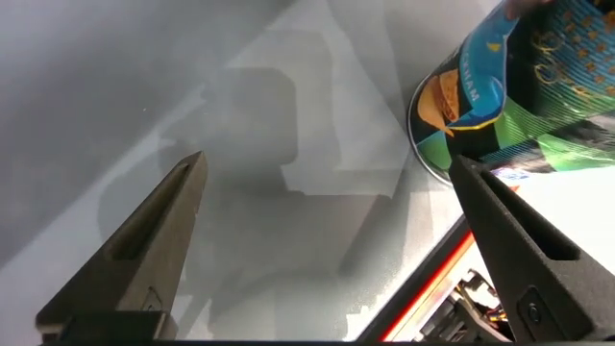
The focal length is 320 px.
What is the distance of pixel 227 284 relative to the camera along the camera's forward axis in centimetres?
14.1

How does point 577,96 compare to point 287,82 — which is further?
point 287,82

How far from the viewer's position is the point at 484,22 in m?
0.110

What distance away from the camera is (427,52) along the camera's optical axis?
0.162 m

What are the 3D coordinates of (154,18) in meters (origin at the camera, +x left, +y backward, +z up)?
(0.079, -0.162, 0.083)

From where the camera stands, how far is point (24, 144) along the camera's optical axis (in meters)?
0.151

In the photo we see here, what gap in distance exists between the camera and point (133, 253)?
8.3 cm

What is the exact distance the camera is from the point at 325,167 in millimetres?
151

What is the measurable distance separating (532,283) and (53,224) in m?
0.186

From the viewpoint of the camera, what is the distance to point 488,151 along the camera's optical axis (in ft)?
0.396

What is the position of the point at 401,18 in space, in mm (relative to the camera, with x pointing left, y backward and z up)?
(-50, -165, 85)

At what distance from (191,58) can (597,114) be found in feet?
0.529

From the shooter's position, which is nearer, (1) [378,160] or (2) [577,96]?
(2) [577,96]

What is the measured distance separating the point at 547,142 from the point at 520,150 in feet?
0.035

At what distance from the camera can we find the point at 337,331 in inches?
5.46

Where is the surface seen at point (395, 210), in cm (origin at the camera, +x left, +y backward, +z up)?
(-4.2, -14.8, -1.5)

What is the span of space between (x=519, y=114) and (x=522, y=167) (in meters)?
0.028

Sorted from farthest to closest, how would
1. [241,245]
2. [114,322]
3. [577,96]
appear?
[241,245], [577,96], [114,322]

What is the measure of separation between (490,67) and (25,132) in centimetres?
20.3

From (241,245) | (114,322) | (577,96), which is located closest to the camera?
(114,322)

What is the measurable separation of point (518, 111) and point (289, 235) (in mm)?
100

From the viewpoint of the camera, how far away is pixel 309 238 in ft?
0.477

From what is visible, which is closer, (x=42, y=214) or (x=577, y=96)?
(x=577, y=96)
